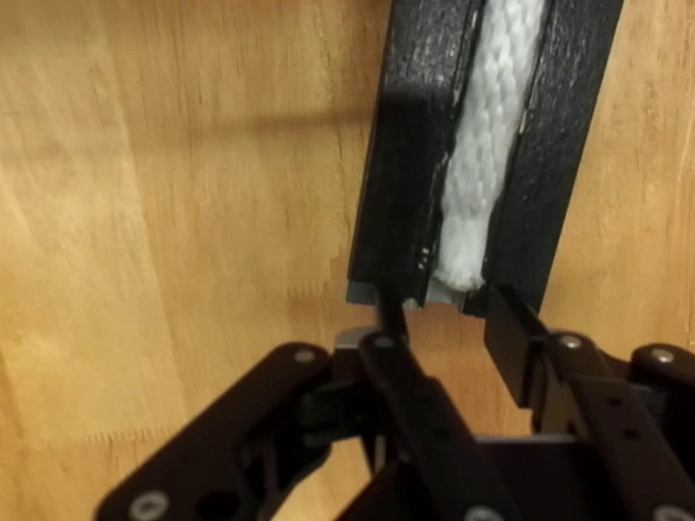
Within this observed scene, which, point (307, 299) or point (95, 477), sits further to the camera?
point (95, 477)

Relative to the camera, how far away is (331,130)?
8.80 inches

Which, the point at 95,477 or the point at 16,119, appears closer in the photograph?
the point at 16,119

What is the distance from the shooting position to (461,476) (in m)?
0.075

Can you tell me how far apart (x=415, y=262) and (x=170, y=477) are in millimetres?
112

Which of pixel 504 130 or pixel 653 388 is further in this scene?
pixel 504 130

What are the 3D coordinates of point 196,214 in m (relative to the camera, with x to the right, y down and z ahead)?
(-0.066, -0.020, 0.231)

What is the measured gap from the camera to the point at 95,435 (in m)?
0.259

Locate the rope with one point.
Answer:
(483,144)

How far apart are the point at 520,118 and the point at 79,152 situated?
0.175 m

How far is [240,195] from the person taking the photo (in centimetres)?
23.0

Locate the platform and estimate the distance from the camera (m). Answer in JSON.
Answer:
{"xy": [412, 160], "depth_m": 0.170}

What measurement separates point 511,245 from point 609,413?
0.091 metres

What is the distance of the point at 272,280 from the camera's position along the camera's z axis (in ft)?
0.789

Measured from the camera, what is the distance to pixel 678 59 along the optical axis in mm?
220

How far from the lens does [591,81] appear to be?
16.5 centimetres

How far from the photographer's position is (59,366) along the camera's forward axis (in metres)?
0.249

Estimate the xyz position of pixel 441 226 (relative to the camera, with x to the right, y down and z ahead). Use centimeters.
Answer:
(3.1, -1.1, 17.7)

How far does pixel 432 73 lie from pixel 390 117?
1.8 cm
